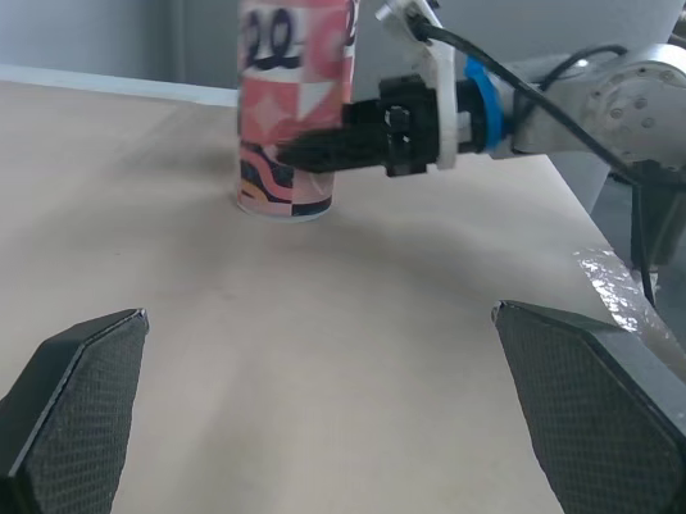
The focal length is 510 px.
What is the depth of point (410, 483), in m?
0.19
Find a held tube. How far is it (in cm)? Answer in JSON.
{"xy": [295, 116], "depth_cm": 31.3}
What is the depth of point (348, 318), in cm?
27.9
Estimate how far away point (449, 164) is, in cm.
31.6
